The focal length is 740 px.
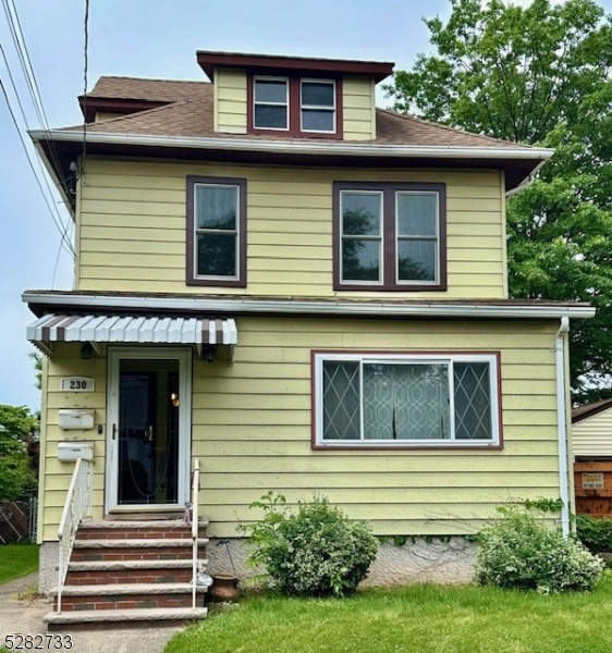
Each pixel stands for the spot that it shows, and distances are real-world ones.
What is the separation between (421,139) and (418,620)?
687 centimetres

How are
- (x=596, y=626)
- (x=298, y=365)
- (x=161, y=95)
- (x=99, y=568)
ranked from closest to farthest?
(x=596, y=626), (x=99, y=568), (x=298, y=365), (x=161, y=95)

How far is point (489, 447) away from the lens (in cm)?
963

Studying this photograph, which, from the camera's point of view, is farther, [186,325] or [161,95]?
[161,95]

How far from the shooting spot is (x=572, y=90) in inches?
790

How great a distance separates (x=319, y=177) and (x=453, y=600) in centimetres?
588

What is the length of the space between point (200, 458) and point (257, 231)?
323 cm

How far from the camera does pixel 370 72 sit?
11.0 m

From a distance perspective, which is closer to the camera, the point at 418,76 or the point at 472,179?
the point at 472,179

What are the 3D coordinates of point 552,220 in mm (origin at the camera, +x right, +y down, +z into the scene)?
(6439, -2772, 19297)

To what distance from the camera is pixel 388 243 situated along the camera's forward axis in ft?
34.5

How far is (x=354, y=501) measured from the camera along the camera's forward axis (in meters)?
9.41

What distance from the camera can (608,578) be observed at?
354 inches

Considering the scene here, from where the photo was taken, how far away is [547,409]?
9805 mm

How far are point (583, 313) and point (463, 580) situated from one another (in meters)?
3.80

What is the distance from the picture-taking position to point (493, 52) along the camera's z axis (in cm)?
2008

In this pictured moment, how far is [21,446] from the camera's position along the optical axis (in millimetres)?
18891

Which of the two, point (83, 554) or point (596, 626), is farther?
point (83, 554)

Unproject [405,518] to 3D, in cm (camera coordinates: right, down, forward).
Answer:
(127, 246, 945)

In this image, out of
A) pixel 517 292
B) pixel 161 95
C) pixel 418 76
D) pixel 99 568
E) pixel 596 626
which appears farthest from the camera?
pixel 418 76

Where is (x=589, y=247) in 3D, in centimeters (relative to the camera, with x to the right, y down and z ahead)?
(658, -183, 1714)

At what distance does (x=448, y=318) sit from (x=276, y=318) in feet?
7.51

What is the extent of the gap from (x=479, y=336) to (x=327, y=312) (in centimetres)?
208
